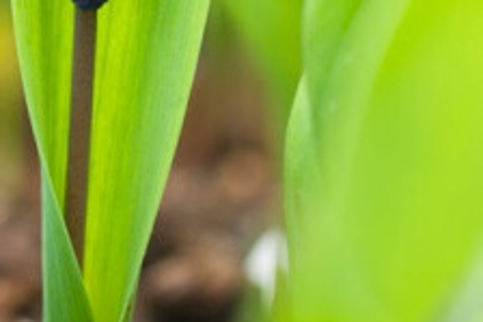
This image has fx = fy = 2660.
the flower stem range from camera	337 millimeters
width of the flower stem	3 millimeters
